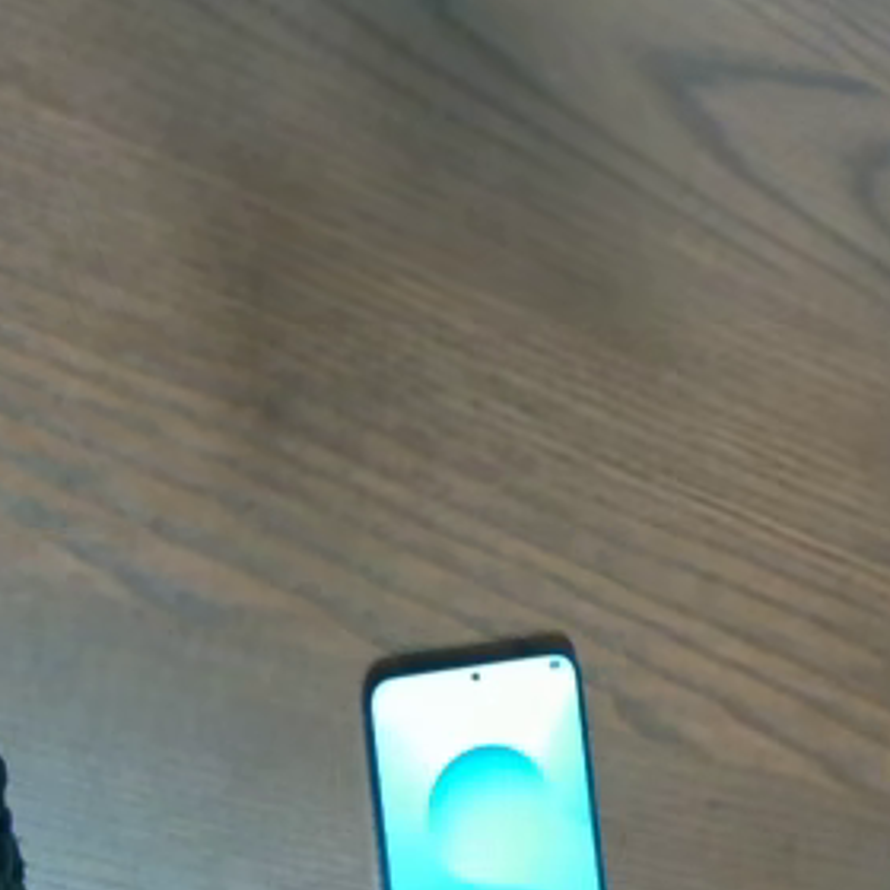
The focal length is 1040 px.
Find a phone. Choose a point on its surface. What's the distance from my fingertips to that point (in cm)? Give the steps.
Where the fingertips would meet: at (472, 857), depth ≈ 9.5 cm
Phone: at (478, 710), depth ≈ 34.2 cm
Ahead = object depth − fingertip depth = 34.2 − 9.5 = 24.7 cm
Right of the fingertips ≈ 0.0 cm
Down from the fingertips ≈ 3.9 cm
Straight-line distance = √(ahead² + right² + down²) = √(24.7² + 0.0² + 3.9²) = 25.0 cm
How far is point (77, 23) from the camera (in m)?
0.330
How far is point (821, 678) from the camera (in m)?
0.397
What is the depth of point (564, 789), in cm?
34.8
